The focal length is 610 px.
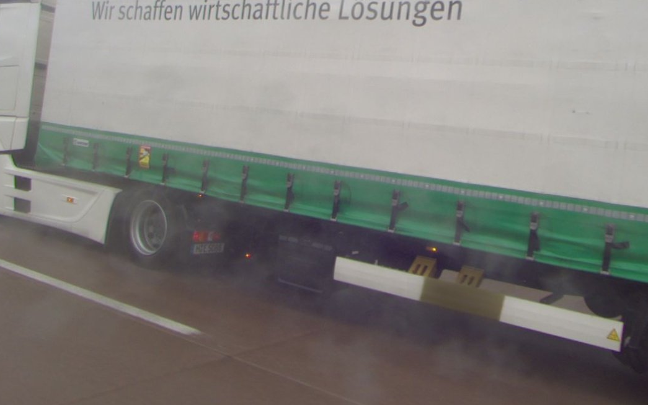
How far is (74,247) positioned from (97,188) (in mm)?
753

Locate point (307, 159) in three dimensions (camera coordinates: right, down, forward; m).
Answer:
(-0.14, -0.39, 5.78)

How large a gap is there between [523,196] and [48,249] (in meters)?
5.68

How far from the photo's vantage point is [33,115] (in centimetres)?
828

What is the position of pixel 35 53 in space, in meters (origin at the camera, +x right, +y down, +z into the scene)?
(-3.77, -1.90, 8.26)

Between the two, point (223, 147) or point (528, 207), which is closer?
point (528, 207)

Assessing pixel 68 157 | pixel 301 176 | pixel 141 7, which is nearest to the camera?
pixel 301 176

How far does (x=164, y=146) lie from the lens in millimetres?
6856

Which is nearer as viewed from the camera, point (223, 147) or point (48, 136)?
point (223, 147)

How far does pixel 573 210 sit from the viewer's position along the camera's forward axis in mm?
4353

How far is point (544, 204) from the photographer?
14.7 feet

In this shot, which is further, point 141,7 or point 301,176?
point 141,7

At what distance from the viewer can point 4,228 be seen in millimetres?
8027

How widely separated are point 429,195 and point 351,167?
2.86 ft

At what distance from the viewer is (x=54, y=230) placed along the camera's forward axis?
7.90 metres

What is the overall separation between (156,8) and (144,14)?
0.20 m

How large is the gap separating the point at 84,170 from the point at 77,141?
1.17 ft

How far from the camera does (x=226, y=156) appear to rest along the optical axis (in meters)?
6.32

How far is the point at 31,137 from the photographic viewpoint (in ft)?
27.2

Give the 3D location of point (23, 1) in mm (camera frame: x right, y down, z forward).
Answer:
(-4072, -2649, 8541)

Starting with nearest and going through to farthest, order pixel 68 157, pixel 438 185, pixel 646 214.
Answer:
pixel 646 214, pixel 438 185, pixel 68 157

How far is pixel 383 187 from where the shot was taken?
5.50m

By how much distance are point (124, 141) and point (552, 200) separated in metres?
4.85
